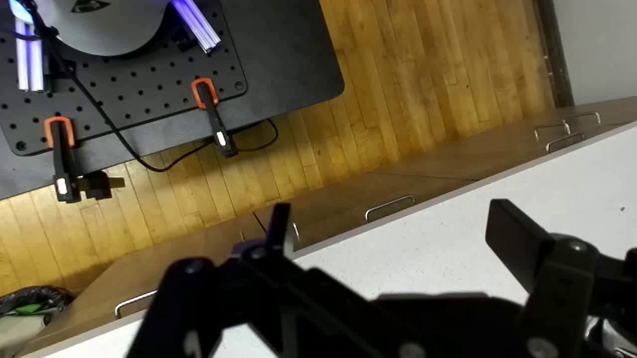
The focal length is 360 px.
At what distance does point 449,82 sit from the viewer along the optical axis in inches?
62.20

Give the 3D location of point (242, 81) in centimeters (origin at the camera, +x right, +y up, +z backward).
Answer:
(-11.5, 13.5, -52.7)

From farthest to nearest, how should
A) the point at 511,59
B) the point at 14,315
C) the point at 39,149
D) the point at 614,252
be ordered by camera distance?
the point at 511,59, the point at 14,315, the point at 614,252, the point at 39,149

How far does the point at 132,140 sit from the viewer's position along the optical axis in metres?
0.50

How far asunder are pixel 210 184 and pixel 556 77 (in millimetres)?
1617

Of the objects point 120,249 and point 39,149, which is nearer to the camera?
point 39,149

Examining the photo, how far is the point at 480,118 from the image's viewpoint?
1623 mm

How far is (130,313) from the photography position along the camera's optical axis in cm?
53.1

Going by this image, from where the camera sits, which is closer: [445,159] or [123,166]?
[445,159]

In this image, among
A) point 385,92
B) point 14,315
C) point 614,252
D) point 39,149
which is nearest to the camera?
point 39,149

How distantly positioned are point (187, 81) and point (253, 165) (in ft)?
2.81

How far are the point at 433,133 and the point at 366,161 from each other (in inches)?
13.11

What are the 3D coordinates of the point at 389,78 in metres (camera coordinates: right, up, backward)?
(0.280, 0.399, -1.505)

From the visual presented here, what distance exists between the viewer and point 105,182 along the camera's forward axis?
560 mm

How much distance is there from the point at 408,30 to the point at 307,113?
1.864 feet

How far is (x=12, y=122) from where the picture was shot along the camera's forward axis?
0.45 metres

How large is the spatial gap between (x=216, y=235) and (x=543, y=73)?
1.63m

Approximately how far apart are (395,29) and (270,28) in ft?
3.65

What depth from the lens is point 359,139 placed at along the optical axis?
57.98 inches

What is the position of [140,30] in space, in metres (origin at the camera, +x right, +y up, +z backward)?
(-0.237, 0.189, -0.473)

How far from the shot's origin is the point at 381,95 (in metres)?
1.50

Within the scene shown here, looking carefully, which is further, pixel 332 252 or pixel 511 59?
pixel 511 59

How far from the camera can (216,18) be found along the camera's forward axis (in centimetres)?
51.6
